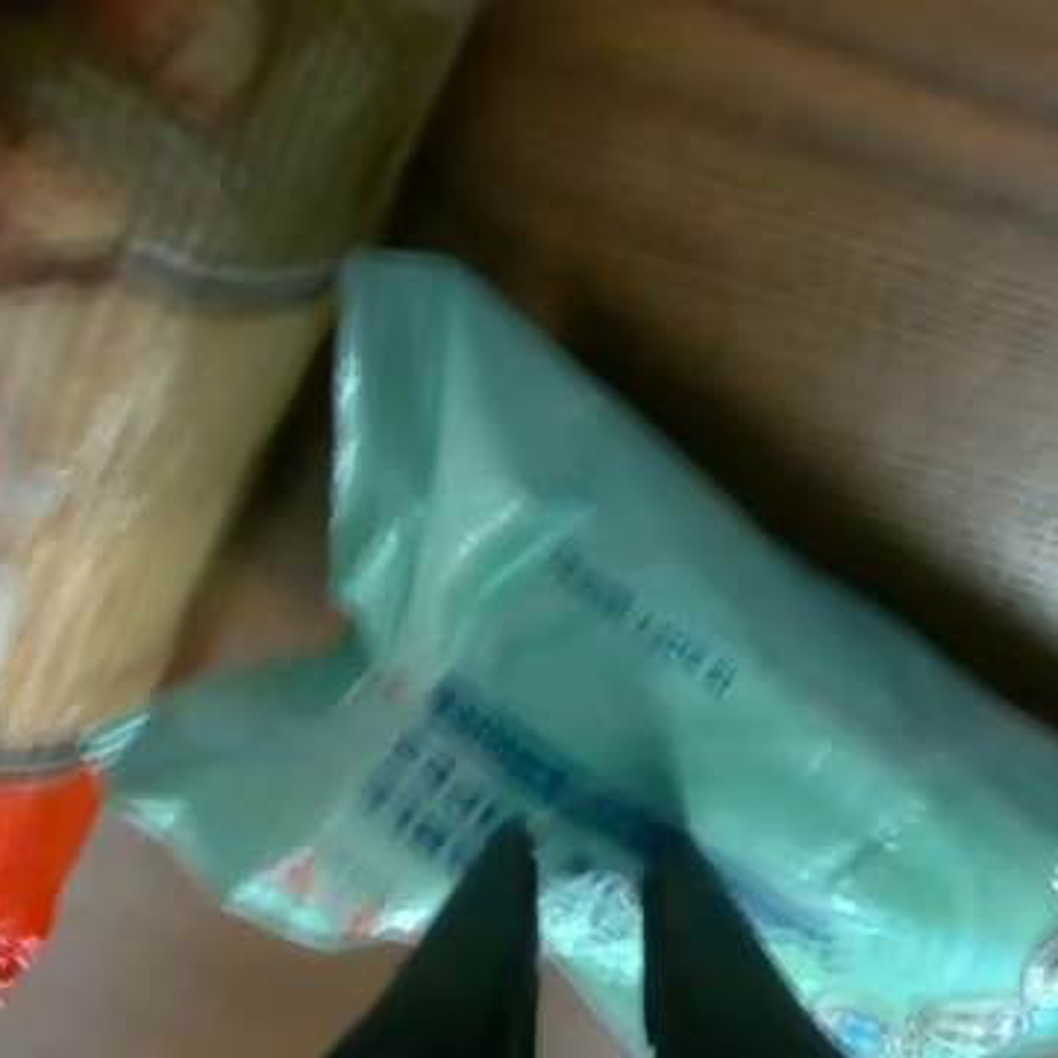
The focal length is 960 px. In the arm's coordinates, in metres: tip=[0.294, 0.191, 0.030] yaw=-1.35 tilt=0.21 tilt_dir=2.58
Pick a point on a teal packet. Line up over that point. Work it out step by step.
Teal packet: at (683, 677)
Where the gripper would land: (589, 856)
Offset right in the picture ≈ 0.008 m
Offset up in the picture ≈ 0.017 m
Picture right, in the arm's axes = (cos(yaw), sin(yaw)) = (cos(-1.35), sin(-1.35)) = (0.219, -0.976)
Picture up, in the arm's axes = (-sin(yaw), cos(yaw)) = (0.976, 0.219)
Move = offset right × picture right + offset up × picture up = 0.008 × (0.219, -0.976) + 0.017 × (0.976, 0.219) = (0.018, -0.004) m
New position = tip + move = (0.294, 0.191) + (0.018, -0.004) = (0.312, 0.187) m
Distance to move = √(0.018² + (-0.004)²) = 0.018 m
Lined up already (within 0.02 m)? 0.018 < 0.02, so yes
